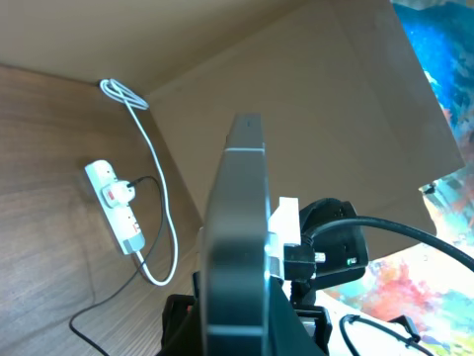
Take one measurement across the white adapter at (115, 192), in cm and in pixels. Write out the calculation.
True span: about 20.1 cm
Opposite edges: (101, 160), (140, 248)
Span in pixels = sqrt((140 - 101)^2 + (248 - 160)^2) = 96 px
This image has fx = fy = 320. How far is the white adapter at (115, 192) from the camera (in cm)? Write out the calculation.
Distance from the camera = focal length * true span / span in pixels = 320 * 20.1 / 96 = 67.0 cm
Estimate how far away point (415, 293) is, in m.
2.333
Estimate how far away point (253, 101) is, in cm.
97.7
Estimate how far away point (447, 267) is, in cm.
226.0
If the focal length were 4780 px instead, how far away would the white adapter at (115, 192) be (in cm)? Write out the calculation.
Distance from the camera = focal length * true span / span in pixels = 4780 * 20.1 / 96 = 1000.8 cm
